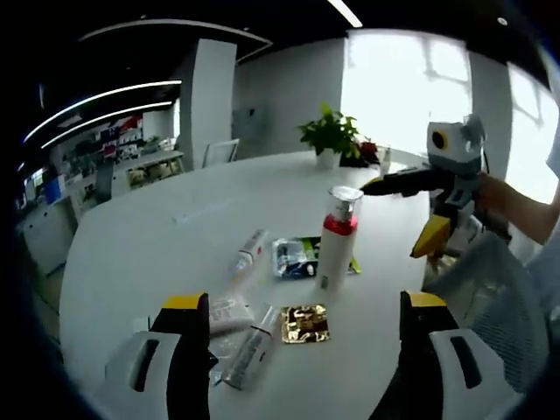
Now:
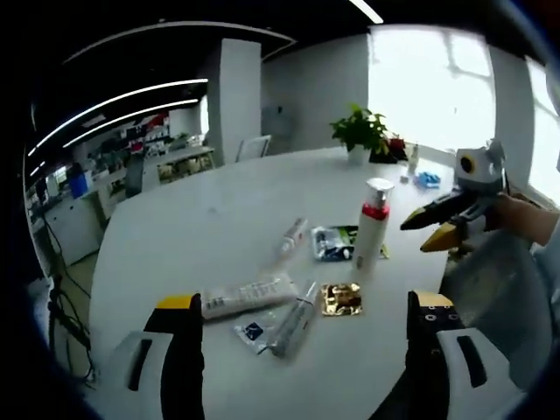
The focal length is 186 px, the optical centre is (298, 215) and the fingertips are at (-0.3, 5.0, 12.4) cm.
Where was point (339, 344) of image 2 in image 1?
[303, 376]
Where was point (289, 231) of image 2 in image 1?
[246, 245]
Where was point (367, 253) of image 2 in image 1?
[333, 270]
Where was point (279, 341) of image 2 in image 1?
[233, 375]
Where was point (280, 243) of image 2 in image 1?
[236, 260]
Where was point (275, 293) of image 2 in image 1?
[229, 318]
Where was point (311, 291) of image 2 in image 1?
[268, 318]
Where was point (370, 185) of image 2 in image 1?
[334, 194]
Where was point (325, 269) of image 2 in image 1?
[286, 289]
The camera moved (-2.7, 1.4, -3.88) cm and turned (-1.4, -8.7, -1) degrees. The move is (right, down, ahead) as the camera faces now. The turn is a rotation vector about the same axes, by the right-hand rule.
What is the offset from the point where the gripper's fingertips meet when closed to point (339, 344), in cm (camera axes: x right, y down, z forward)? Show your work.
Match in image 1: (303, 376)
Lens distortion: too large to triangulate
Estimated depth ≈ 19.7 cm
Right of the camera ≈ 5.3 cm
Down from the camera ≈ 16.9 cm
Offset = (right, down, depth) - fingertips = (5.3, 16.9, 19.7) - (-0.3, 5.0, 12.4) = (5.6, 11.9, 7.3) cm
Between the fingers? no
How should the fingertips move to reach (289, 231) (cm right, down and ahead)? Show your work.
Match in image 1: (246, 245)
Lens distortion: too large to triangulate
Estimated depth ≈ 38.6 cm
Right of the camera = (x - centre x) · depth / focal length = (289 - 298) · 38.6 / 186 = -1.9 cm
Down from the camera = (y - centre y) · depth / focal length = (231 - 215) · 38.6 / 186 = 3.3 cm
Offset = (right, down, depth) - fingertips = (-1.9, 3.3, 38.6) - (-0.3, 5.0, 12.4) = (-1.6, -1.7, 26.2) cm
Between the fingers? no
